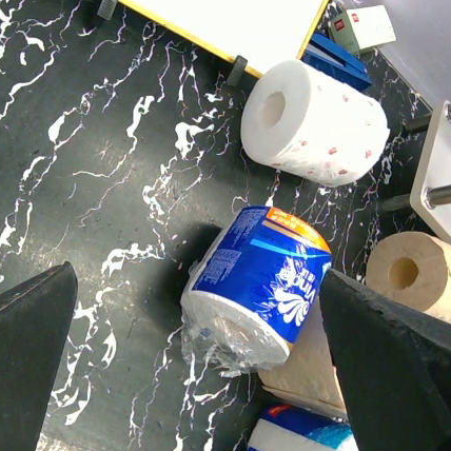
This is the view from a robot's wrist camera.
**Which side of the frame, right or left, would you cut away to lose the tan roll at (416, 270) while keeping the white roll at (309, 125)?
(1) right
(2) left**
1

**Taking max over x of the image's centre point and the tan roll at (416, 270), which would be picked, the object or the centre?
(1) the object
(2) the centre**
1

